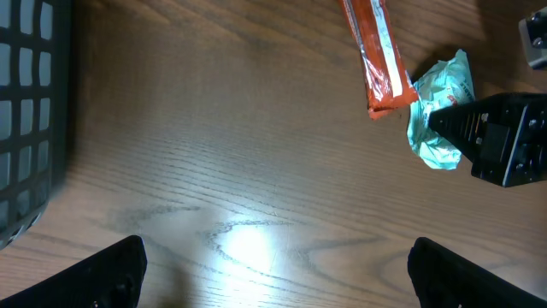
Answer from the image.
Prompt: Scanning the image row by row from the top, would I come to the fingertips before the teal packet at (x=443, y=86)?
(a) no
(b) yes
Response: a

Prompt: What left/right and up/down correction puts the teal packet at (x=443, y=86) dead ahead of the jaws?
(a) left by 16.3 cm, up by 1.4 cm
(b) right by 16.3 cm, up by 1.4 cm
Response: b

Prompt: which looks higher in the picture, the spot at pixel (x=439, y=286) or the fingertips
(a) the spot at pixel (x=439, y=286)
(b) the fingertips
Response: b

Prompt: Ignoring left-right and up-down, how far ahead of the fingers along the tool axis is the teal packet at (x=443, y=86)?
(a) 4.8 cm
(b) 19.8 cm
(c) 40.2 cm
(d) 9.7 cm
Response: b

